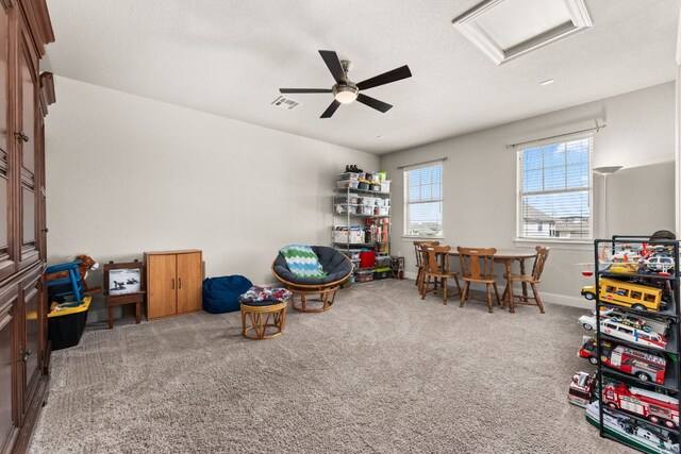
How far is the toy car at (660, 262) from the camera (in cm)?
142.1
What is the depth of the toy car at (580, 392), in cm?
179.6
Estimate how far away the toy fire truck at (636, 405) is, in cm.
144.9
